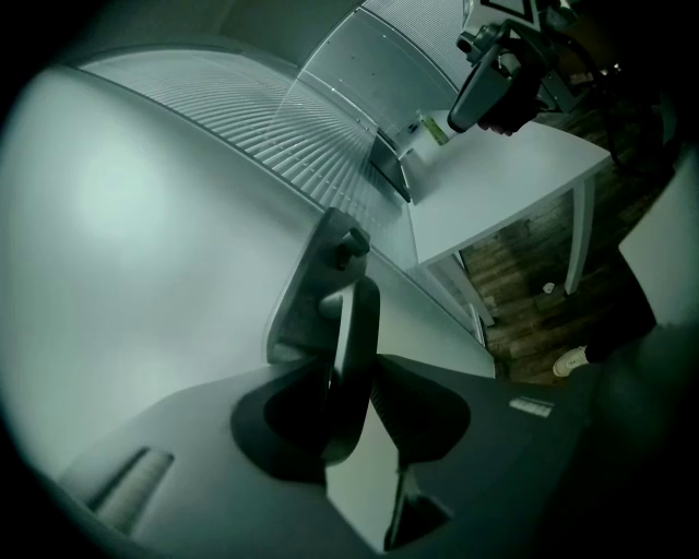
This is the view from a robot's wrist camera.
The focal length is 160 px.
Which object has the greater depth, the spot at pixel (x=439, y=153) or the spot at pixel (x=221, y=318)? the spot at pixel (x=439, y=153)
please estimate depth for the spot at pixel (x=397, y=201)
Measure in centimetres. roughly 59.7 centimetres
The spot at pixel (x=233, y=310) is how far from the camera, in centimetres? roughly 14.1 centimetres
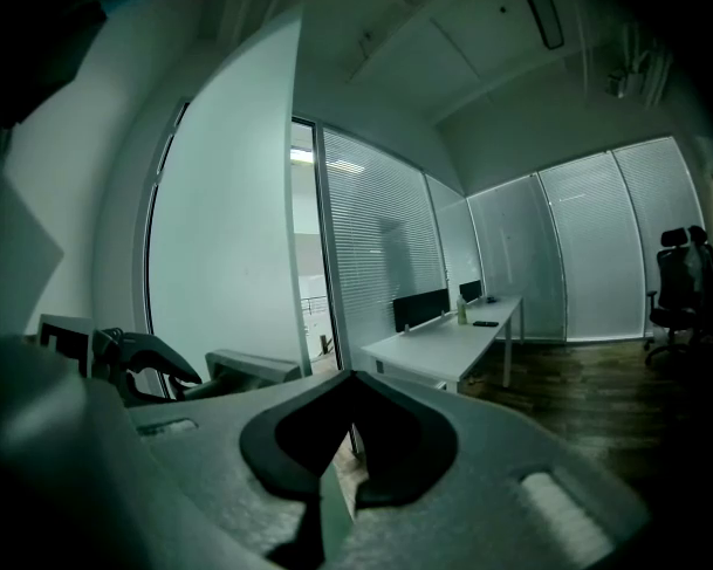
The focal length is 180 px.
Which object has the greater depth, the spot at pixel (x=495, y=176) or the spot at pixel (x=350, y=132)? the spot at pixel (x=495, y=176)
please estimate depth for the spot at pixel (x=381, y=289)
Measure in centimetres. roughly 114.1 centimetres
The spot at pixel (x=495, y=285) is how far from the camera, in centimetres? roughly 211.0 centimetres
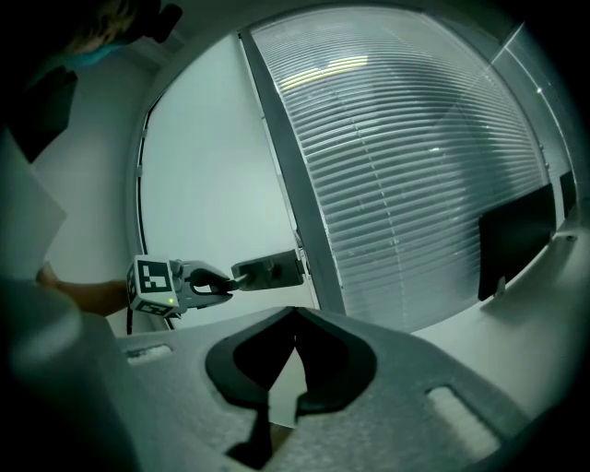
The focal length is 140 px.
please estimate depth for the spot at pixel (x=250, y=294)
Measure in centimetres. roughly 38.9 centimetres
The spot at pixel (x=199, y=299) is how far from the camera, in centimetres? roughly 22.4 centimetres
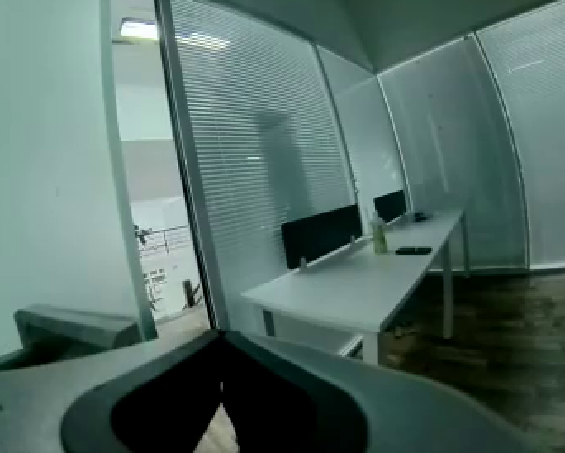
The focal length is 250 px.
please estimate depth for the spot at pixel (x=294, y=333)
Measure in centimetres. roughly 125.0 centimetres
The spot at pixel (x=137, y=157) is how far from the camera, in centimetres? roughly 180.1 centimetres
